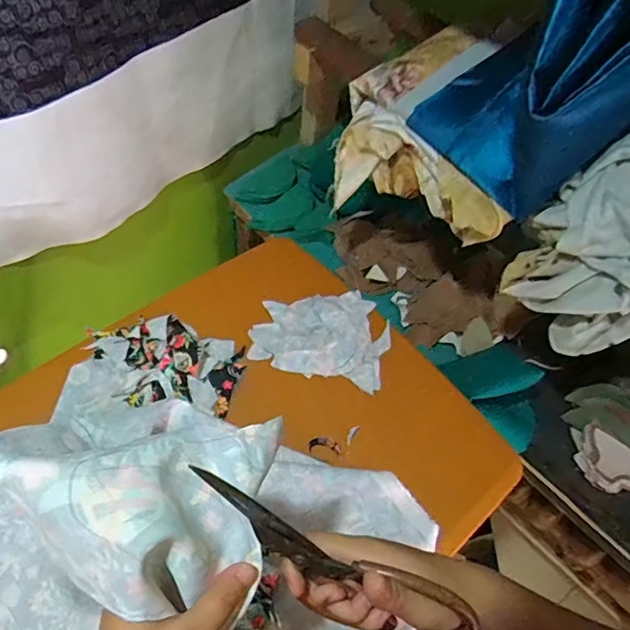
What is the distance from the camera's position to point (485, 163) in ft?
1.967

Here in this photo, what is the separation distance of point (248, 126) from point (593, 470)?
0.785 m

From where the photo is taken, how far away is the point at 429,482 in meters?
0.697

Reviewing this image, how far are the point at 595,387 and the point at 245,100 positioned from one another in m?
0.714

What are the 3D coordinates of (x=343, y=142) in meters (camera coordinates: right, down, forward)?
(0.030, -0.210, 0.695)

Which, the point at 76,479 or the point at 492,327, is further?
the point at 492,327

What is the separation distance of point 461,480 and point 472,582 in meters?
0.384

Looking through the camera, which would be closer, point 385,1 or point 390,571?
point 390,571

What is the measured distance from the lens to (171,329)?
64.0 centimetres

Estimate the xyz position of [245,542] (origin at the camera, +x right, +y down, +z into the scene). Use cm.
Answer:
(-4.1, 13.3, 28.1)

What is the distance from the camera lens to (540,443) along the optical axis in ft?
2.380

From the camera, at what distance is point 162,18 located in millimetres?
724

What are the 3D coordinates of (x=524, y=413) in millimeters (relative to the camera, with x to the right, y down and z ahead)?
(288, 144, 740)

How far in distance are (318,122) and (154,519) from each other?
0.834 meters

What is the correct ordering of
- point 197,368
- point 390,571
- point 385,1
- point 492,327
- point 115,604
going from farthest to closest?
point 385,1 > point 492,327 > point 197,368 > point 390,571 > point 115,604

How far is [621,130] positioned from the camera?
22.04 inches

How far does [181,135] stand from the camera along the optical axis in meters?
0.862

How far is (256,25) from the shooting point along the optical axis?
862 mm

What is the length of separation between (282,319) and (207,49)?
42.7cm

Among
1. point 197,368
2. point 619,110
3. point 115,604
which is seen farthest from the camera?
point 197,368

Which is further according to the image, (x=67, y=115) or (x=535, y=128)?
(x=67, y=115)

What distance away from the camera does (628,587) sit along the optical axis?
32.11 inches

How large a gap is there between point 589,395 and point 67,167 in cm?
79.0
